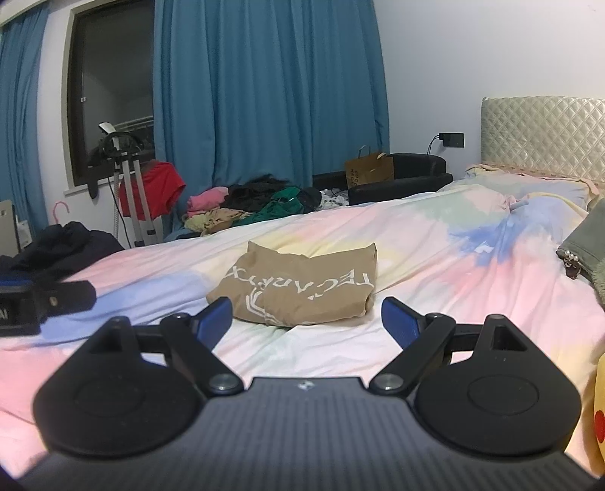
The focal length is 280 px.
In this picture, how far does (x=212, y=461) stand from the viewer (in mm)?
35

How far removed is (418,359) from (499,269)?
464 mm

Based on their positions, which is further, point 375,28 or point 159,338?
point 375,28

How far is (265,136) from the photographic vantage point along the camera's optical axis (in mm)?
1661

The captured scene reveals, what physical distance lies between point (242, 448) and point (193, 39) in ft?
6.68

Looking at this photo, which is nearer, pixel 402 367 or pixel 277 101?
pixel 402 367

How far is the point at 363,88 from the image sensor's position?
5.742 ft

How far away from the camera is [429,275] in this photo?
0.46 meters

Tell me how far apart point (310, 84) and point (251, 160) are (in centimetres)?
65.5

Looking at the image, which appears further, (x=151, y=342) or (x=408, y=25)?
(x=408, y=25)

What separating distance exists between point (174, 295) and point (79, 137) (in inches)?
75.22

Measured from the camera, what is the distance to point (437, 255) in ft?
1.73

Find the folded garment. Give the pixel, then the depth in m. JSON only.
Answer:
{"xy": [303, 285], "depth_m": 0.436}

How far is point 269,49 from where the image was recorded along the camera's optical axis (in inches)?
61.06

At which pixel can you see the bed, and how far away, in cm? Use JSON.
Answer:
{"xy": [435, 264], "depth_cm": 49.6}

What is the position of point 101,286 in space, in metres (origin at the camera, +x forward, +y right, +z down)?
(0.501, -0.462, 0.110)

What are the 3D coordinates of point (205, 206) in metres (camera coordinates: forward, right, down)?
(1.524, -0.582, -0.175)

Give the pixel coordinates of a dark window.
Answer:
[110, 76]

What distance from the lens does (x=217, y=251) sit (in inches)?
24.19

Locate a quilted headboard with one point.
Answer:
(541,136)

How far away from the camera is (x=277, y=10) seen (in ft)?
4.93
